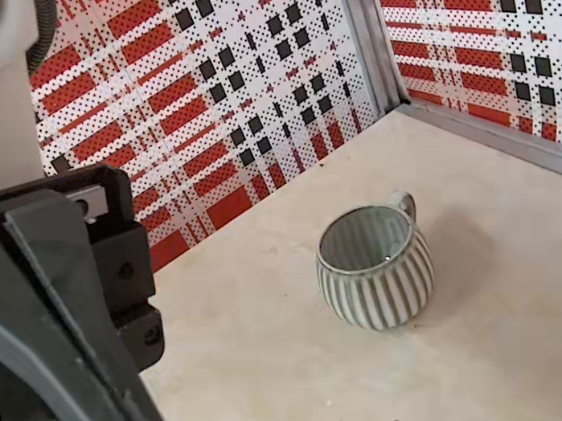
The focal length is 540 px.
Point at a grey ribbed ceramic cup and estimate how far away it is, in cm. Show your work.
Location: (374, 235)
Endpoints: (356, 209), (392, 327)
Apparent size = √((392 - 356)² + (327 - 209)²) = 123 px
True size ≈ 10.8 cm
Distance from the camera = focal length · true size / apparent size = 540 · 10.8 / 123 = 47.4 cm
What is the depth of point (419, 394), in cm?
42.9
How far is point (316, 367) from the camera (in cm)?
49.2
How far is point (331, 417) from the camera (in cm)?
44.9
